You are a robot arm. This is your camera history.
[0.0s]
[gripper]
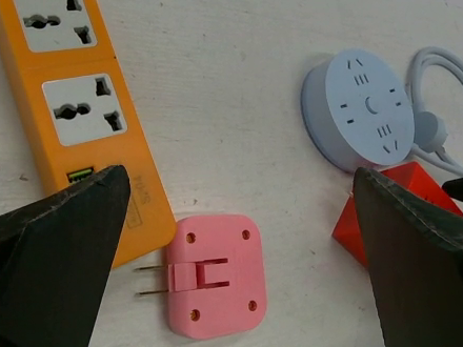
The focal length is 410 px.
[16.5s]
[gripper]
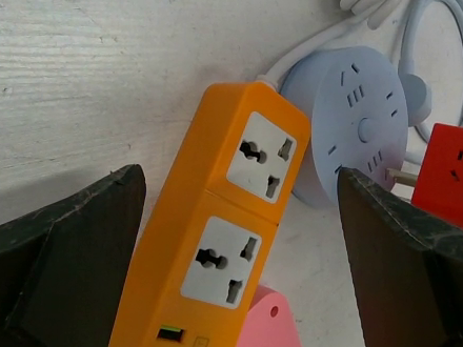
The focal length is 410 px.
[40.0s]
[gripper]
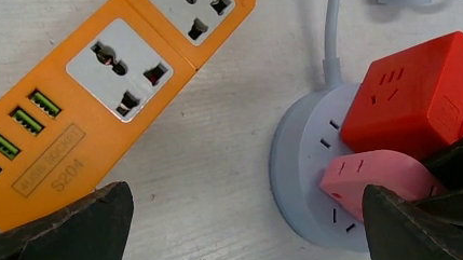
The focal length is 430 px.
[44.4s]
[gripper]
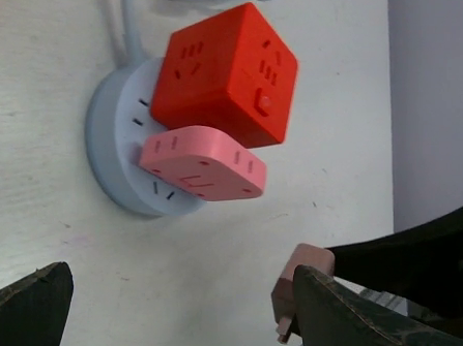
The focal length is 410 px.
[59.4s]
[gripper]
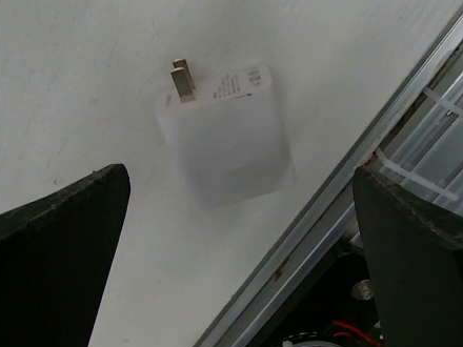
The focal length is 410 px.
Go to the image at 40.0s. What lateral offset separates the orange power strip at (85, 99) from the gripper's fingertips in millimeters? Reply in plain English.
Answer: 67 millimetres left or so.
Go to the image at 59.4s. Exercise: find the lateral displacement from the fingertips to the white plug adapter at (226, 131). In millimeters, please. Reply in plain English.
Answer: 7 millimetres left to line up with the white plug adapter at (226, 131).
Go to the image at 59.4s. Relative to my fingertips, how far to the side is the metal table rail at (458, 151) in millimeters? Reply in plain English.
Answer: 127 millimetres right or so.
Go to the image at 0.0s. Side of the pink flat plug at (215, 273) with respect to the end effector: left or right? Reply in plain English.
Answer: Left, as far as I can tell.
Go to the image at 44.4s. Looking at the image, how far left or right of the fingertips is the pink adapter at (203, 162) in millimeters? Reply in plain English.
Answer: 9 millimetres right or so.
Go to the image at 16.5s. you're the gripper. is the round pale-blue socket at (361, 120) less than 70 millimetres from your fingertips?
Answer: no
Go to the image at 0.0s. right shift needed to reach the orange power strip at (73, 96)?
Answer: no
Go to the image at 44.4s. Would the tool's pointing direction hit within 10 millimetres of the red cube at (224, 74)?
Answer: no
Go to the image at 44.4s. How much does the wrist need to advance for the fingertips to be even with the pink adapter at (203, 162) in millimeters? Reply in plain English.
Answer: Approx. 76 millimetres.
